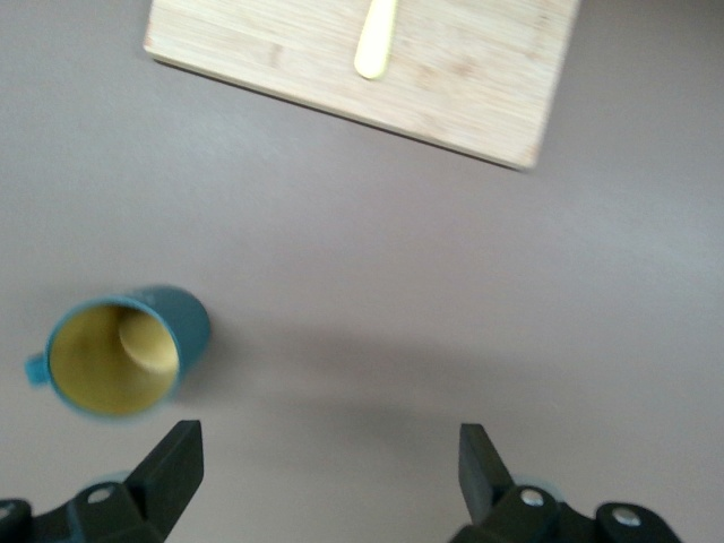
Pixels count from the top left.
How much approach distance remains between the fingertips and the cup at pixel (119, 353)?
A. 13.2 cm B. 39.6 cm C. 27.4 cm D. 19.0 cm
D. 19.0 cm
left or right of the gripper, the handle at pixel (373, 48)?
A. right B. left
A. right
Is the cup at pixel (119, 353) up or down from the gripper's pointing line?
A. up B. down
B. down
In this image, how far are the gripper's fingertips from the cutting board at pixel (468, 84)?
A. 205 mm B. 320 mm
B. 320 mm
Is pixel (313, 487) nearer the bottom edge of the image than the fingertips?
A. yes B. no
A. yes
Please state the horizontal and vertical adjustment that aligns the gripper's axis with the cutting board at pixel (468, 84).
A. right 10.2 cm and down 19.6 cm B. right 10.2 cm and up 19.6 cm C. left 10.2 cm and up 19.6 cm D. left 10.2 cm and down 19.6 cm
B. right 10.2 cm and up 19.6 cm
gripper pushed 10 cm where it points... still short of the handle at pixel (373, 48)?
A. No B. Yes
B. Yes
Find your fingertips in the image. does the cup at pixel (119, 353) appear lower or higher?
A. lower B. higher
B. higher
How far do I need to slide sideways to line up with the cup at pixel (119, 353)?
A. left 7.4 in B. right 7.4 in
A. left 7.4 in
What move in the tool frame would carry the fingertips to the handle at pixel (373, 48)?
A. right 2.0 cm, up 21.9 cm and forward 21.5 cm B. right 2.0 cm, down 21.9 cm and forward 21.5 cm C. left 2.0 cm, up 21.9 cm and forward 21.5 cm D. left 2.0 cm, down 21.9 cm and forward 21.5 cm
A. right 2.0 cm, up 21.9 cm and forward 21.5 cm
